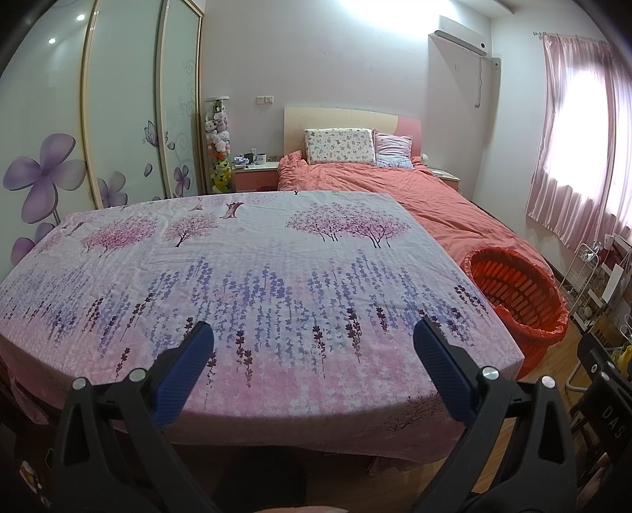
Figure out the depth difference between the spot at pixel 392,151 and the closer spot at pixel 509,298
Round it. Tell me briefly. 173 cm behind.
In the actual world, the spot at pixel 179,180 is how far from the spot at pixel 392,151? Round it. Tell me briefly. ~201 cm
Is it the spot at pixel 461,345 or the spot at pixel 360,274 that's farther from the camera? Tell me briefly. The spot at pixel 360,274 is more distant.
How much distance separates the camera from the spot at pixel 179,180? Round it. Tell me briefly. Its depth is about 171 cm.
